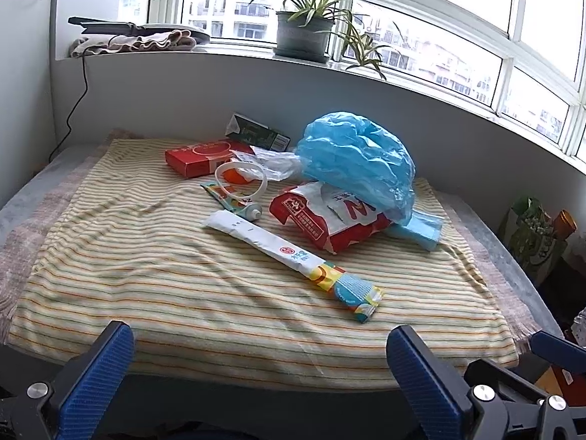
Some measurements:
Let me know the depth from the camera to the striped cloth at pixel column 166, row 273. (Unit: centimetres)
Roughly 26.7 centimetres from the viewpoint.
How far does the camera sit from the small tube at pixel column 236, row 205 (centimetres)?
Close to 36.7 centimetres.
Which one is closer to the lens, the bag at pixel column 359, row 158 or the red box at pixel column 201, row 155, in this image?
The bag is in front.
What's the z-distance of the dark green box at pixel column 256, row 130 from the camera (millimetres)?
483 millimetres.
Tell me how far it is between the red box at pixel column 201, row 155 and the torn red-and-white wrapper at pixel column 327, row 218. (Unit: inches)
Around 8.3 inches, point to point.
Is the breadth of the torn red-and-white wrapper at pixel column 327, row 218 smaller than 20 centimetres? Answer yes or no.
yes
